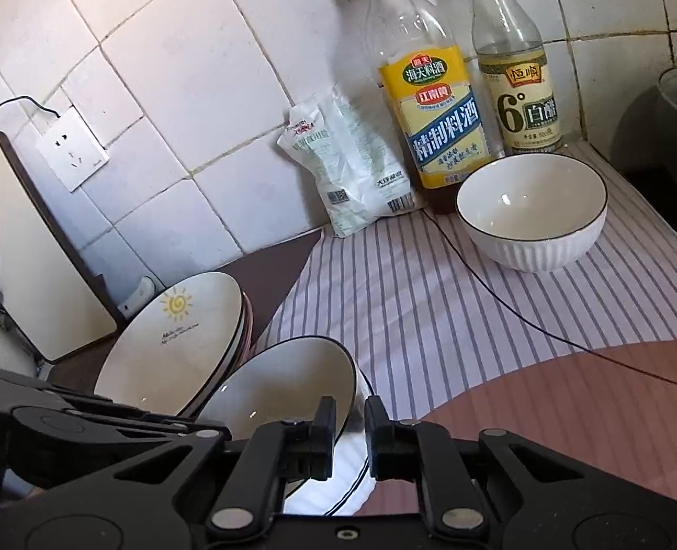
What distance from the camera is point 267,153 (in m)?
0.41

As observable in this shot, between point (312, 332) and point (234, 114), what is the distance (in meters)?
0.25

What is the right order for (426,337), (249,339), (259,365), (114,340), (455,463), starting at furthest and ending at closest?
1. (114,340)
2. (249,339)
3. (426,337)
4. (259,365)
5. (455,463)

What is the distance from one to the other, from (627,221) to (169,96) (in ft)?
1.54

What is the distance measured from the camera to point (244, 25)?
0.32 meters

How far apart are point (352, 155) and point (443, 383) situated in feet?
0.79

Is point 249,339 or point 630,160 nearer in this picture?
point 249,339

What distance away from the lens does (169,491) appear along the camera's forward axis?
5.8 cm

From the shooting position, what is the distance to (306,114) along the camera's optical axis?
0.37m

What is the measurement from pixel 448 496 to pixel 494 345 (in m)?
0.21

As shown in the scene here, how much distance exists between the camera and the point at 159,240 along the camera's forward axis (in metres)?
0.49

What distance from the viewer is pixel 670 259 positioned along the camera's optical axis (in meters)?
0.22

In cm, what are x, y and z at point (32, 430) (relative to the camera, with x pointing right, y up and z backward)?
(-10.0, -4.6, -8.8)

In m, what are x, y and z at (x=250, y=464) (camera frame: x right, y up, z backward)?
(-0.019, -0.039, -0.071)

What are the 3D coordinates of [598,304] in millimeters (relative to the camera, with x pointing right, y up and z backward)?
(186, -16, -231)

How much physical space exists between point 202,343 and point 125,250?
25.4 centimetres

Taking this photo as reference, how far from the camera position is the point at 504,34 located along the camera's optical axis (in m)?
0.27

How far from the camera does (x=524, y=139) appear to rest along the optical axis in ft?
1.05

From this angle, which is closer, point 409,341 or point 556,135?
point 409,341

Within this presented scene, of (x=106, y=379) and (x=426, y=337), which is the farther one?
(x=106, y=379)

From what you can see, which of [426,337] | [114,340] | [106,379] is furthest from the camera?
[114,340]

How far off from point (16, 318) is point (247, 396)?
0.63m

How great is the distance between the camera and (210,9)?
30.3 centimetres
